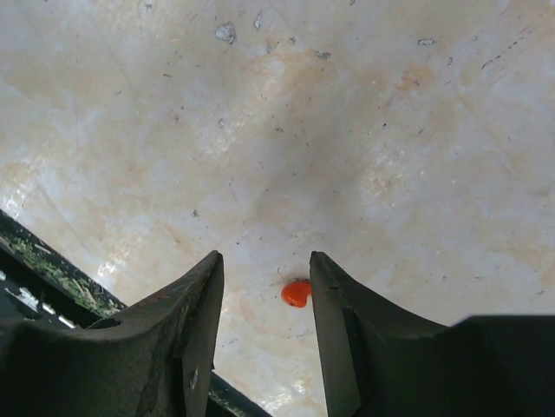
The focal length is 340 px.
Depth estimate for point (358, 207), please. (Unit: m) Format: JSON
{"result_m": 0.172}
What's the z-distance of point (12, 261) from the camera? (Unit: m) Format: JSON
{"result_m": 0.225}
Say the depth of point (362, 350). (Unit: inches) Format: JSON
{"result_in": 2.7}
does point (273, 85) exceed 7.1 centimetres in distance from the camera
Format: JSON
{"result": true}
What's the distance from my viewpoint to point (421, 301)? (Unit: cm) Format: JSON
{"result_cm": 18.9}
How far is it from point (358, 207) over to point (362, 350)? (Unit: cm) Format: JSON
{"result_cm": 11.1}
